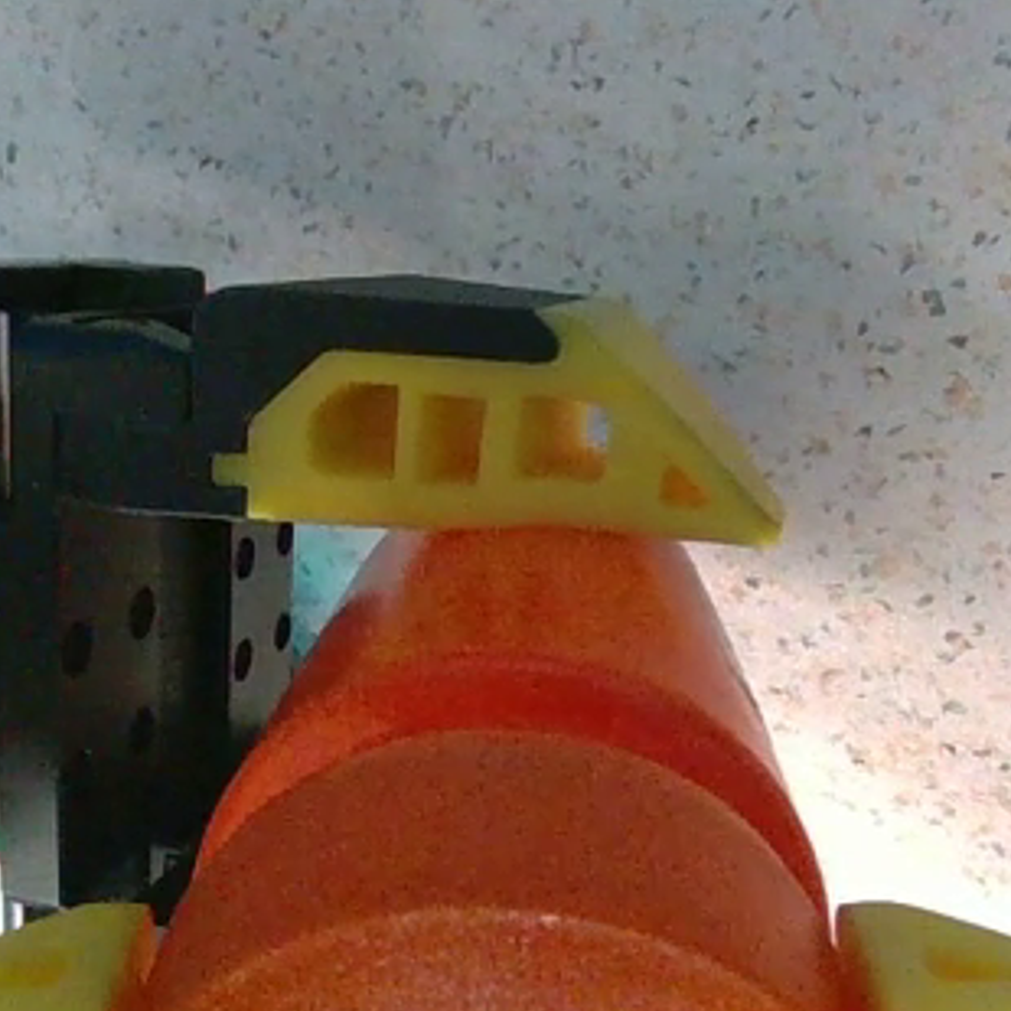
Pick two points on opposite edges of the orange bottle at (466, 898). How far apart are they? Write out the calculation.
Real span ≈ 4.3 cm
Edges: (187, 898), (820, 898)
Span in pixels = 820 - 187 = 633 px
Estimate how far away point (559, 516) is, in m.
0.144
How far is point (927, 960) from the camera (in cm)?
8.0
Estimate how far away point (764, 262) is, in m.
0.230
